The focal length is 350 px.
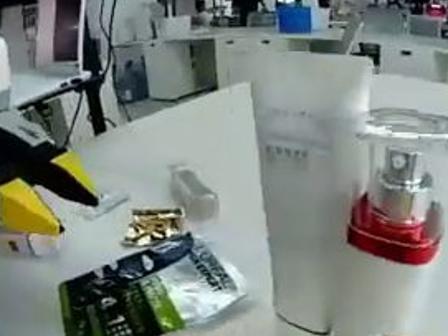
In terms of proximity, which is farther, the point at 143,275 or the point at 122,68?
the point at 122,68

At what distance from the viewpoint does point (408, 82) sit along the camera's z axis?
3.014 feet

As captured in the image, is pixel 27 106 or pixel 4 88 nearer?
pixel 4 88

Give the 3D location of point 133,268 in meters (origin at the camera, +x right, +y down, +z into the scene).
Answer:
(-0.086, 0.091, 0.306)

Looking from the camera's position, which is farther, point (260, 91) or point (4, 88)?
point (4, 88)

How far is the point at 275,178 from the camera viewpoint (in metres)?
0.16

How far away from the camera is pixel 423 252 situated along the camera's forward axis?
10.9cm

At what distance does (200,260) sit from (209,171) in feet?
0.63

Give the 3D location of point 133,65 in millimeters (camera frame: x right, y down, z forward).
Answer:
(-1084, -1187, 3863)

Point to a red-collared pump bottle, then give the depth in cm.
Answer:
(394, 225), 11.6 cm

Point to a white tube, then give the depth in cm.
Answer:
(304, 195), 15.5 cm

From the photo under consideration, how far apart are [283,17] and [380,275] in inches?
120.48

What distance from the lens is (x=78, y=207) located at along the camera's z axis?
434 millimetres

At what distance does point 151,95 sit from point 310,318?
12.749ft

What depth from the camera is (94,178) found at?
511mm

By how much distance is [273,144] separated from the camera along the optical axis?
0.16 meters

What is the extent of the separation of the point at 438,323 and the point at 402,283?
134 mm

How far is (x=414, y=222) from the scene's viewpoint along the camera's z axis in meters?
0.11

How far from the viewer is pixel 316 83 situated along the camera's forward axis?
0.14 meters
